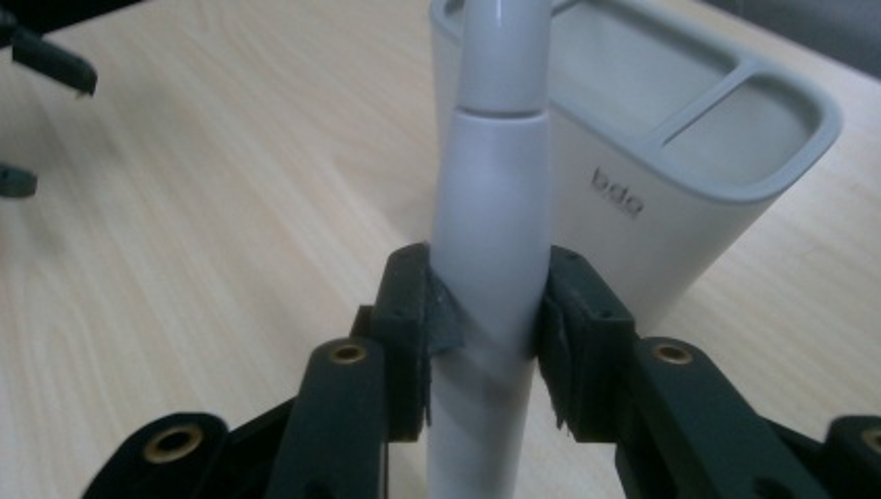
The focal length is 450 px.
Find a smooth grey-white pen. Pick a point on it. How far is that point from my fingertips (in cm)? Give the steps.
Where the fingertips would meet: pixel (475, 275), depth ≈ 11.2 cm
Smooth grey-white pen: pixel (491, 260), depth ≈ 8.3 cm
Forward = object depth - fingertip depth = 8.3 - 11.2 = -2.9 cm
Right of the fingertips ≈ 0.1 cm
Down from the fingertips ≈ -0.4 cm
Distance = √(forward² + right² + down²) = √((-2.9)² + 0.1² + (-0.4)²) = 2.9 cm
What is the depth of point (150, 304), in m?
0.239
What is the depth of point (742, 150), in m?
0.180
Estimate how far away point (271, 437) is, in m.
0.065
